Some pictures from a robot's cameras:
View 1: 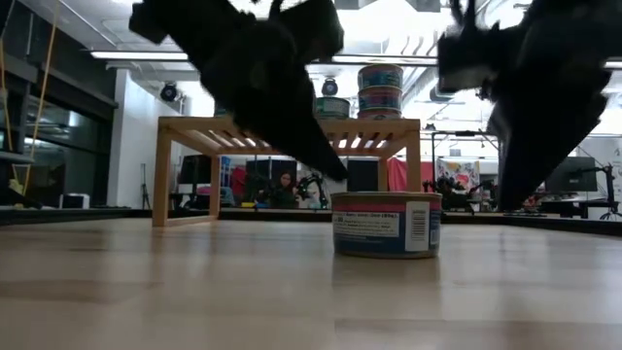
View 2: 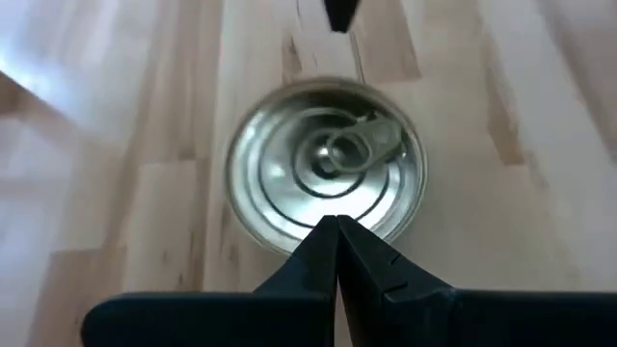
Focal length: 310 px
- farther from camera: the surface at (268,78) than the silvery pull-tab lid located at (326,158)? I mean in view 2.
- yes
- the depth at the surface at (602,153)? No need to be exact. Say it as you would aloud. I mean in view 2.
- one hundred sixty-eight millimetres
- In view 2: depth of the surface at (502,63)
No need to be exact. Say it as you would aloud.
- one hundred ninety-six millimetres
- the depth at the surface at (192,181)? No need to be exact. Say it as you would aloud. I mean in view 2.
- one hundred eighty-one millimetres
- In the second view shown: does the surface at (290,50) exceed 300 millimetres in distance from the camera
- no
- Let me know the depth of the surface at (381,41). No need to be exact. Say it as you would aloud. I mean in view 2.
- two hundred eleven millimetres
